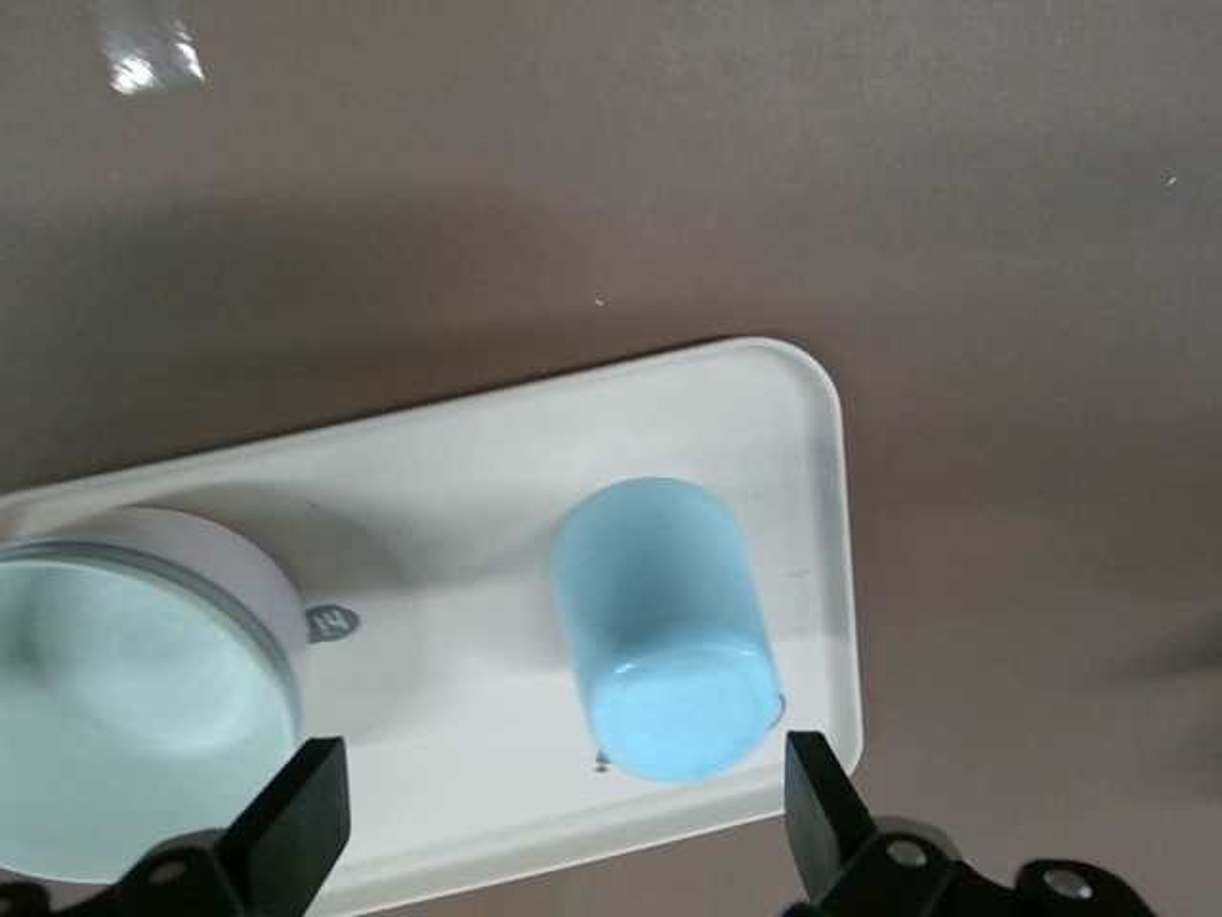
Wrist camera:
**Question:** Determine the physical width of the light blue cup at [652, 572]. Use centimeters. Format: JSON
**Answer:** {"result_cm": 5.8}

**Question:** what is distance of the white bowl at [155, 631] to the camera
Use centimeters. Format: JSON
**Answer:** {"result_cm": 25.2}

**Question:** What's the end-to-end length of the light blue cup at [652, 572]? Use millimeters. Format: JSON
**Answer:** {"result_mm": 101}

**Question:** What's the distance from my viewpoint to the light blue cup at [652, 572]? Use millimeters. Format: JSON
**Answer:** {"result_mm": 223}

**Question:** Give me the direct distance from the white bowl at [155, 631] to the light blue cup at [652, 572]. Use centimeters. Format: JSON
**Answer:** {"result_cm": 17.4}

